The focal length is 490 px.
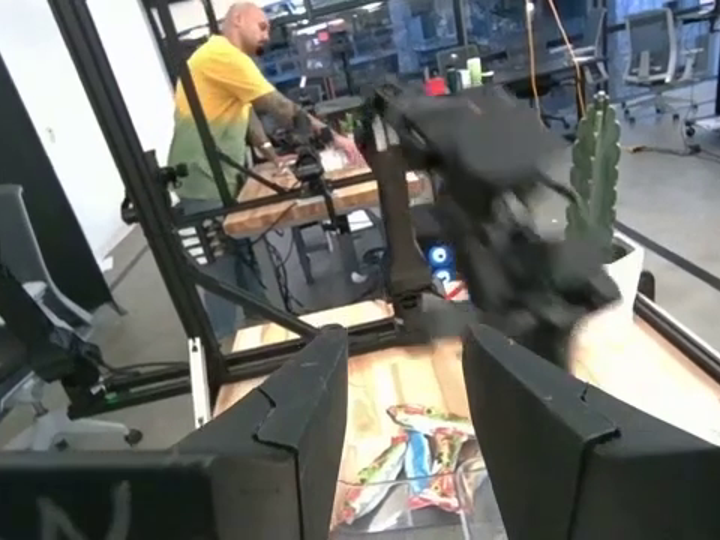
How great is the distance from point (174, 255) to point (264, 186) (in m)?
1.378

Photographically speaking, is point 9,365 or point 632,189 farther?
point 632,189

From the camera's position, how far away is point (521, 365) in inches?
3.30

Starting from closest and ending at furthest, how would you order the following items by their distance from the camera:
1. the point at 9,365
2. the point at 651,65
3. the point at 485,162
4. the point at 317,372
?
the point at 317,372
the point at 485,162
the point at 9,365
the point at 651,65

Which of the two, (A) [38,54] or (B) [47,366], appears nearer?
(B) [47,366]

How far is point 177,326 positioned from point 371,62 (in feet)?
10.050

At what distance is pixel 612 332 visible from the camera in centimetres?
74.4

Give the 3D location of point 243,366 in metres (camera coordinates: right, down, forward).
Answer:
(-0.213, 0.177, 0.905)

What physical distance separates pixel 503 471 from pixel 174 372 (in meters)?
0.939

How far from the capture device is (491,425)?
8.9 centimetres

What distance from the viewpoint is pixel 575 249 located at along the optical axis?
1.113ft

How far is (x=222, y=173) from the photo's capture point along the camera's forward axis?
1.996 m

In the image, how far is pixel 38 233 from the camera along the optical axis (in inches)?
116.47

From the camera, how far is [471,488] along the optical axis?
56.7 centimetres

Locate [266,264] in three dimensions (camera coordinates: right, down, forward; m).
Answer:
(-0.389, -0.023, 2.050)

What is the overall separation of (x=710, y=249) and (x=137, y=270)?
155.24 inches

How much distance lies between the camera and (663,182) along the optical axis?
131.09 inches

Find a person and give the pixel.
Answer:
(225,111)
